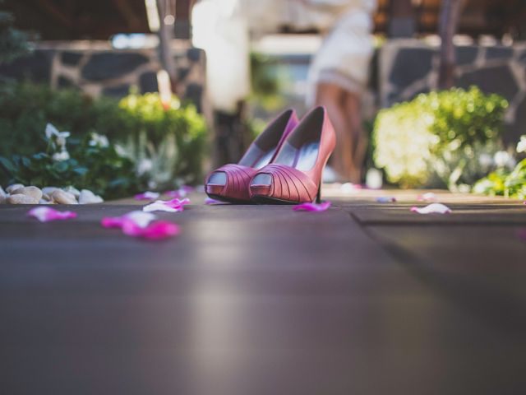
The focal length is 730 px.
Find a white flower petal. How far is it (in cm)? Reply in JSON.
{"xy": [432, 209], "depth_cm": 99.4}
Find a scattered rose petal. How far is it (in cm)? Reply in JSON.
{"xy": [151, 230], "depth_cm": 82.3}
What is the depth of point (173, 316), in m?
0.674
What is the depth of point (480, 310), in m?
0.669
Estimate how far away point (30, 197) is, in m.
1.152
